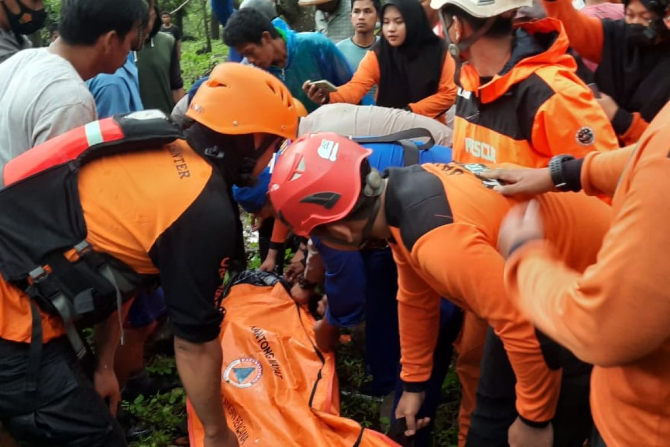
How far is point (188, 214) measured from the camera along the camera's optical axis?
1867mm

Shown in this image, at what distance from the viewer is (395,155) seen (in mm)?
2902

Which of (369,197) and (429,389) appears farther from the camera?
(429,389)

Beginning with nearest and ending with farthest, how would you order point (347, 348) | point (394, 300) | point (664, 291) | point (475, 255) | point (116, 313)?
point (664, 291) < point (475, 255) < point (116, 313) < point (394, 300) < point (347, 348)

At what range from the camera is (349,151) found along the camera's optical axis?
2.12m

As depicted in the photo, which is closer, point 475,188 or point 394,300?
point 475,188

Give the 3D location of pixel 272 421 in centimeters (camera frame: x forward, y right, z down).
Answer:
(297, -31, 97)

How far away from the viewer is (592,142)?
87.2 inches

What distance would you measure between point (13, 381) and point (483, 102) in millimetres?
2058

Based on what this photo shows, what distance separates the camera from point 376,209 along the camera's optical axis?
208 centimetres

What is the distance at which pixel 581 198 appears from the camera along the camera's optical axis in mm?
2037

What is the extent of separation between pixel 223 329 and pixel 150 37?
291cm

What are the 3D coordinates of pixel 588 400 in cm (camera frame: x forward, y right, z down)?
(221, 92, 64)

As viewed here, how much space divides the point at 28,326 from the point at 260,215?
166 cm

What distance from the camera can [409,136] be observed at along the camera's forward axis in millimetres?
3020

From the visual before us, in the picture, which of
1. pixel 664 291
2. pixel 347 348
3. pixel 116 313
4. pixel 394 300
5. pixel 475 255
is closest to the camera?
pixel 664 291

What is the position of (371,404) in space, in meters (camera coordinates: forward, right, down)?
(3.49, 0.21, 1.05)

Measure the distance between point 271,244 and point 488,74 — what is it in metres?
2.20

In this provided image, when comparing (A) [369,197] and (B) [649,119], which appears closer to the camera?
(A) [369,197]

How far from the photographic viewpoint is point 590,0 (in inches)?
166

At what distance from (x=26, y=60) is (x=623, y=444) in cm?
260

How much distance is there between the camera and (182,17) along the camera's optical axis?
59.1 ft

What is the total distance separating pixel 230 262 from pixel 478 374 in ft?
4.58
